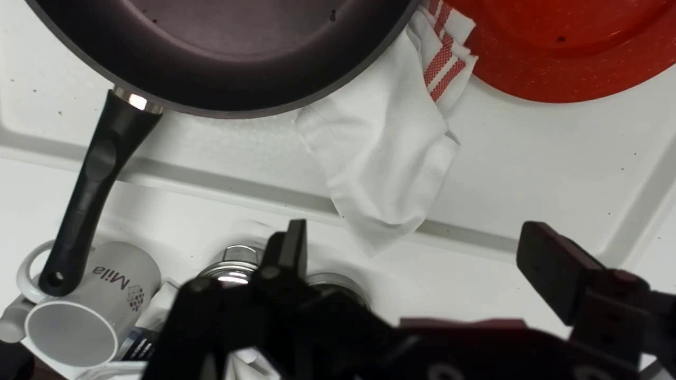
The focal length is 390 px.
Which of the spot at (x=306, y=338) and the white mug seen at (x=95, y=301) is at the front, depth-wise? The spot at (x=306, y=338).
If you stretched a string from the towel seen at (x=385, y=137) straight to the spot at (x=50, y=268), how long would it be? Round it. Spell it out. Twelve inches.
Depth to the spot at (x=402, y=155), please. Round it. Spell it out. Fourteen inches.
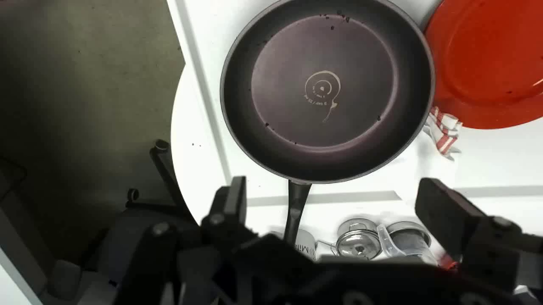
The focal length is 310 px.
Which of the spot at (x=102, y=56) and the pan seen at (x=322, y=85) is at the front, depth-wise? The pan seen at (x=322, y=85).
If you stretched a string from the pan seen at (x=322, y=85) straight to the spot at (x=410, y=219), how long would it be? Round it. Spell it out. Fourteen inches.
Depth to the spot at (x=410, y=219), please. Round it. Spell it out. Twenty-six inches.
